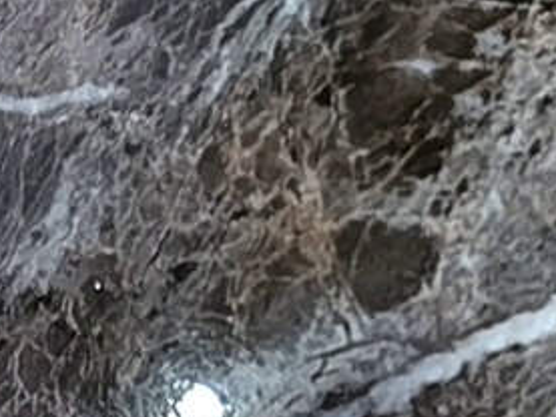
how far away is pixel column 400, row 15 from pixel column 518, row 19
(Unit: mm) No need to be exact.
20 mm
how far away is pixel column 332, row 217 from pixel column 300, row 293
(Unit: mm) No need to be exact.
14 mm
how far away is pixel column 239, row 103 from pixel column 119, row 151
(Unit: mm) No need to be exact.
24 mm
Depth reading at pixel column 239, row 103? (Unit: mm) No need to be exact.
118 mm
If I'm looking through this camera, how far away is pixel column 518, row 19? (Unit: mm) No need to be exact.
107 mm
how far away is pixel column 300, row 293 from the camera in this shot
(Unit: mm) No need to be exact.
117 mm
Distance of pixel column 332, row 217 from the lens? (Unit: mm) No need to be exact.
116 mm
